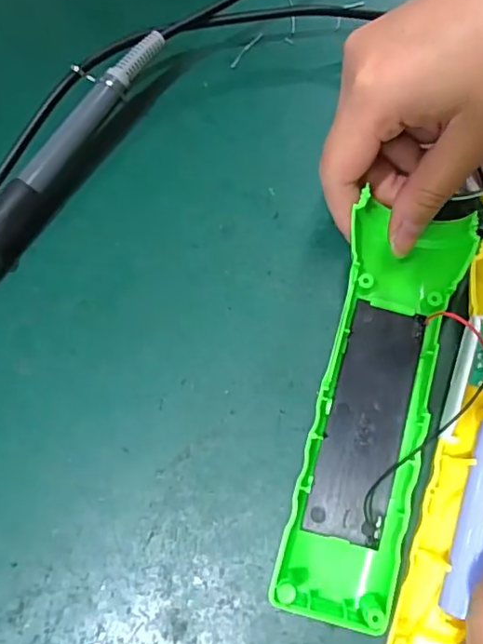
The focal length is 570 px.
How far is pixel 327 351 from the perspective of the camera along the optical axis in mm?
249

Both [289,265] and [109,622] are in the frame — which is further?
[289,265]

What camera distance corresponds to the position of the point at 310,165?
281 millimetres

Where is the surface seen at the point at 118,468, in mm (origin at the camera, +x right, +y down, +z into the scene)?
(-48, 58, 245)

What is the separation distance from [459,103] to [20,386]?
0.214 meters

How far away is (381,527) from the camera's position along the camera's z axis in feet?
0.718

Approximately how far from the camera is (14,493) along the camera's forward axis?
0.247 metres

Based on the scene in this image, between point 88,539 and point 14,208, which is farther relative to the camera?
point 14,208

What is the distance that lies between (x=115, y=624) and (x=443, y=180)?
0.688 feet

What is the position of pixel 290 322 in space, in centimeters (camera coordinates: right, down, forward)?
(2.4, -0.1, 25.6)

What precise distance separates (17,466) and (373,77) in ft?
0.683

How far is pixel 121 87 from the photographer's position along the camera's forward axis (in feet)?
0.904

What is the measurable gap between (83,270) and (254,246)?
8.0 centimetres

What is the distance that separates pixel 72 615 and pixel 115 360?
0.322ft

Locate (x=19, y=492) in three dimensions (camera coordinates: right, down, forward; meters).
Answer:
(-0.087, 0.067, 0.247)

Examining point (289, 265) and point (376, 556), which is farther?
point (289, 265)

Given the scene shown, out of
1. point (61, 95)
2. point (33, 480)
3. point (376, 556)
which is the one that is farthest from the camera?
point (61, 95)

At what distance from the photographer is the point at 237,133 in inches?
11.46

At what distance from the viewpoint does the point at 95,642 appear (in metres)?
0.226

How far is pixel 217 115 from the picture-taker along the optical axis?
0.294 meters

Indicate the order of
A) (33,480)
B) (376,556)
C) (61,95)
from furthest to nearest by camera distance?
(61,95), (33,480), (376,556)

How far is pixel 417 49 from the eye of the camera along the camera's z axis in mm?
186

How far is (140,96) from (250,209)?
92mm
